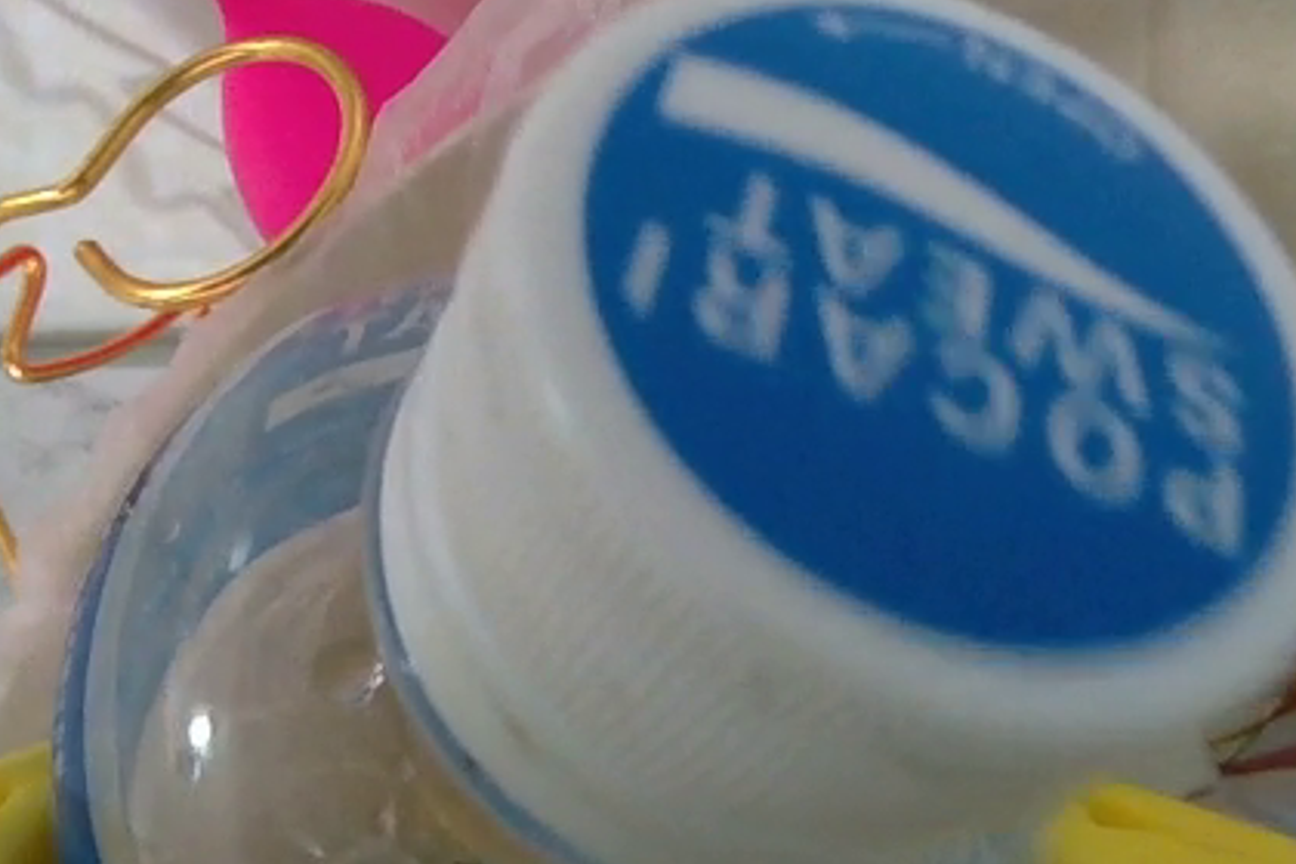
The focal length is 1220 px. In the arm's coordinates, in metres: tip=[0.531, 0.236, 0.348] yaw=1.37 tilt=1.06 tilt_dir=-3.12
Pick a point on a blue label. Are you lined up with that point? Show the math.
Blue label: at (924, 307)
Going straight down, the gripper lands at: (528, 818)
Gap right in the image ≈ 0.037 m
Gap up in the image ≈ 0.009 m
Image right, in the arm's axes = (cos(yaw), sin(yaw)) = (cos(1.37), sin(1.37)) = (0.199, 0.980)
Image up, in the arm's axes = (-sin(yaw), cos(yaw)) = (-0.980, 0.199)
Move = gap right × image right + gap up × image up = 0.037 × (0.199, 0.980) + 0.009 × (-0.980, 0.199) = (-0.001, 0.038) m
Target = tip + move = (0.531, 0.236) + (-0.001, 0.038) = (0.530, 0.274) m
Distance to move = √((-0.001)² + 0.038²) = 0.038 m
Lined up (within 0.02 m)? 0.038 ≥ 0.02, so no
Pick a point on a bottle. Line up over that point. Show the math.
Bottle: at (606, 655)
Going straight down, the gripper lands at: (528, 818)
Gap right in the image ≈ 0.021 m
Gap up in the image ≈ -0.004 m
Image right, in the arm's axes = (cos(yaw), sin(yaw)) = (cos(1.37), sin(1.37)) = (0.199, 0.980)
Image up, in the arm's axes = (-sin(yaw), cos(yaw)) = (-0.980, 0.199)
Move = gap right × image right + gap up × image up = 0.021 × (0.199, 0.980) + (-0.004) × (-0.980, 0.199) = (0.008, 0.020) m
Target = tip + move = (0.531, 0.236) + (0.008, 0.020) = (0.539, 0.256) m
Distance to move = √(0.008² + 0.020²) = 0.022 m
Lined up already (within 0.02 m)? 0.022 ≥ 0.02, so no
